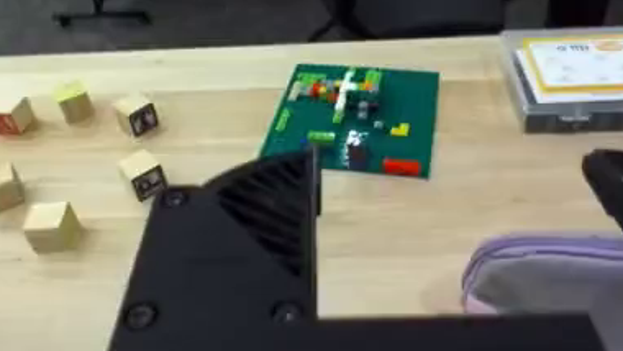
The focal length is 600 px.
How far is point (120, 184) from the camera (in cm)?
55.8
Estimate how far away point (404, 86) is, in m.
0.639
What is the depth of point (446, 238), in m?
0.482
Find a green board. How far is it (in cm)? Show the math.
Position in the image: (353, 118)
Opposite edges: (276, 110), (434, 125)
Apparent size = sqrt((434 - 276)**2 + (125 - 110)**2) = 159 px
True size ~ 16.2 cm
Distance from the camera = focal length * true size / apparent size = 600 * 16.2 / 159 = 61.1 cm
